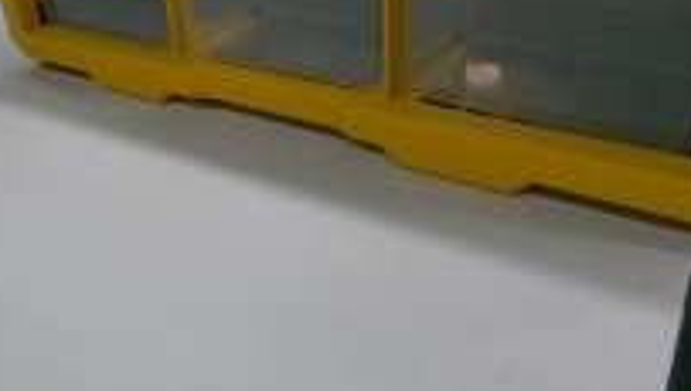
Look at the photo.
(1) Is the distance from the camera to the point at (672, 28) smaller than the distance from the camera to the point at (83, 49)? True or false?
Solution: True.
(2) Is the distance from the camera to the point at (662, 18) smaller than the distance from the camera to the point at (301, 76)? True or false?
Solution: True.
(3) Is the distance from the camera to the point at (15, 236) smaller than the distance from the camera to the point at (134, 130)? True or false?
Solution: True.
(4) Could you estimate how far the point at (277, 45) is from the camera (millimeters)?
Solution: ~349 millimeters.
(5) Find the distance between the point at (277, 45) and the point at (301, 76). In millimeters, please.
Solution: ~19 millimeters.
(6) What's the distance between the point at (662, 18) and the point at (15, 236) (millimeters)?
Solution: ~249 millimeters.
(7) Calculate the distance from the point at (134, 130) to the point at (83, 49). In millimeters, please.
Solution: ~75 millimeters.
